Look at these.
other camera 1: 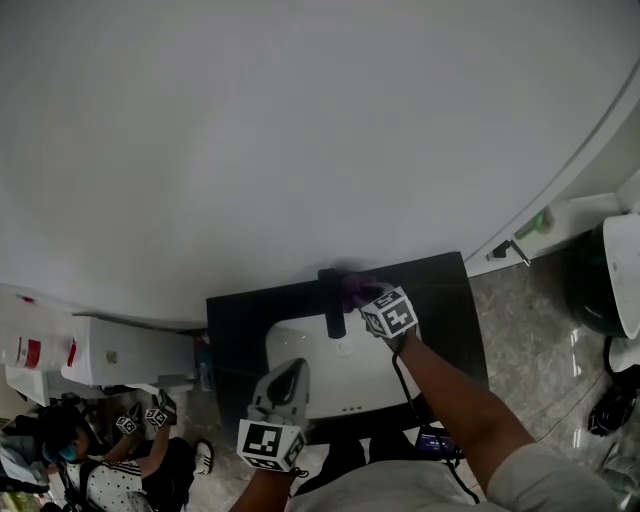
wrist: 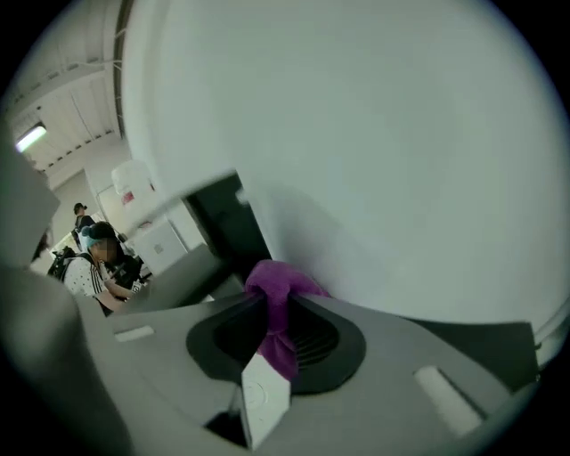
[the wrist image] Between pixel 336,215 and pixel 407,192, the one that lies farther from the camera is pixel 336,215.
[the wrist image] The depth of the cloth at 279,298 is 3.8 in.
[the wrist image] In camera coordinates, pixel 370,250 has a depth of 4.5 in.
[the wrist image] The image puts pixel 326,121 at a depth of 3.1 in.
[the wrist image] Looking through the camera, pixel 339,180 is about 3.9 in away.
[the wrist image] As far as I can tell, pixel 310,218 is 5.3 in from the camera.
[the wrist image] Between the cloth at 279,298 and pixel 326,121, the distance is 5.3 in.
